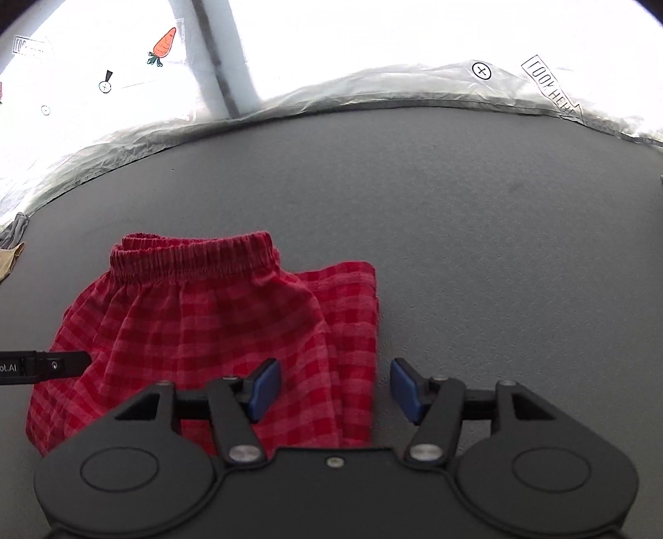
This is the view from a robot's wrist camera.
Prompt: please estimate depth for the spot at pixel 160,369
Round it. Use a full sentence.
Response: In this image, the depth of the spot at pixel 160,369 is roughly 14 cm.

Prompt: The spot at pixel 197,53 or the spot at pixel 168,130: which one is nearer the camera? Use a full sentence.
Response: Comparing how far the spot at pixel 197,53 and the spot at pixel 168,130 are from the camera, the nearer is the spot at pixel 197,53.

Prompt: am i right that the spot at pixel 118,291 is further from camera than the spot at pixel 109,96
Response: no

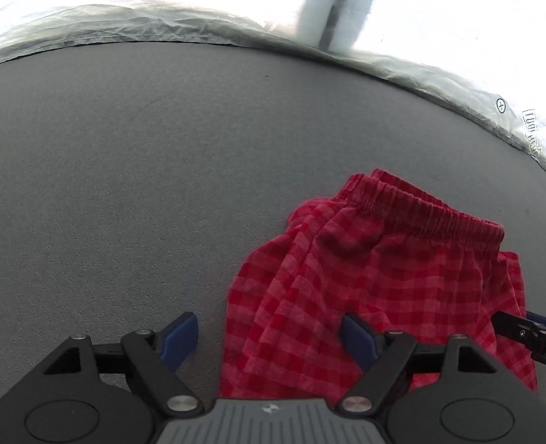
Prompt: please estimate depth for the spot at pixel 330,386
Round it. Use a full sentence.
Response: In this image, the depth of the spot at pixel 330,386 is roughly 13 cm.

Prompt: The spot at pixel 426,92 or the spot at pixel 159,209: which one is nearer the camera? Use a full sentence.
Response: Comparing how far the spot at pixel 426,92 and the spot at pixel 159,209 are from the camera, the nearer is the spot at pixel 159,209.

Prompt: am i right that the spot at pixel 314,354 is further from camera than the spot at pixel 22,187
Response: no

